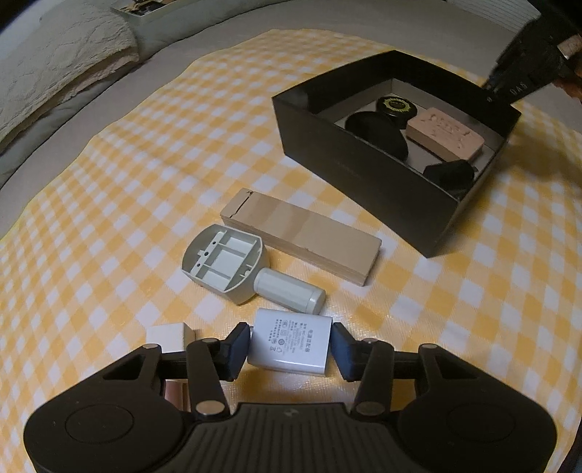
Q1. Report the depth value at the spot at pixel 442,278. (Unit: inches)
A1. 7.0

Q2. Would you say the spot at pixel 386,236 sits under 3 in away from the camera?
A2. no

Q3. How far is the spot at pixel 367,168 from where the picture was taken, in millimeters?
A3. 176

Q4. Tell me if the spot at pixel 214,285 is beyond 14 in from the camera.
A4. no

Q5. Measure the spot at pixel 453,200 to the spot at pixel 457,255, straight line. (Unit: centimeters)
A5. 6.8

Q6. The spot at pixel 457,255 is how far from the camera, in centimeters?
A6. 18.3

